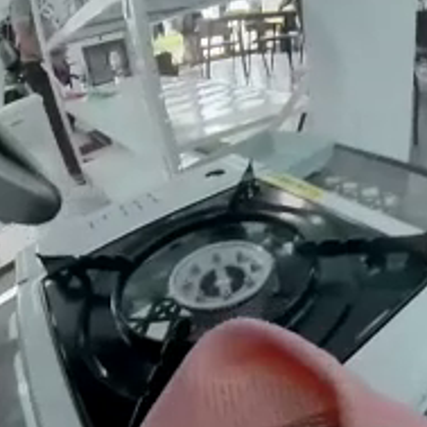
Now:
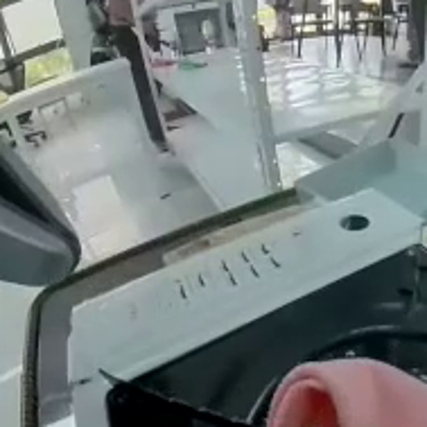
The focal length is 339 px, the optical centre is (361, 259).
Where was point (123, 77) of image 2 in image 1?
[36, 113]
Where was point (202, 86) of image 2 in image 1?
[113, 115]
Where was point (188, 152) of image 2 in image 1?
[105, 180]
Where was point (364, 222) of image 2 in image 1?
[223, 172]
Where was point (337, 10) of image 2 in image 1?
[243, 30]
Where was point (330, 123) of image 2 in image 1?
[230, 129]
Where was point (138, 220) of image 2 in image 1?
hidden
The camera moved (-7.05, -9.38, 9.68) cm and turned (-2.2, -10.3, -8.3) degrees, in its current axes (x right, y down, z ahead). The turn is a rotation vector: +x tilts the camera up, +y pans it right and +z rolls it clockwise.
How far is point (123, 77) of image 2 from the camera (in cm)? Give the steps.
Match in image 1: (36, 113)
Lens distortion: too large to triangulate
Depth by eye ≈ 144.6 cm
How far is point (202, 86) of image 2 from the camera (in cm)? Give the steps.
Match in image 1: (113, 115)
Lens distortion: too large to triangulate
Depth by eye ≈ 124.1 cm
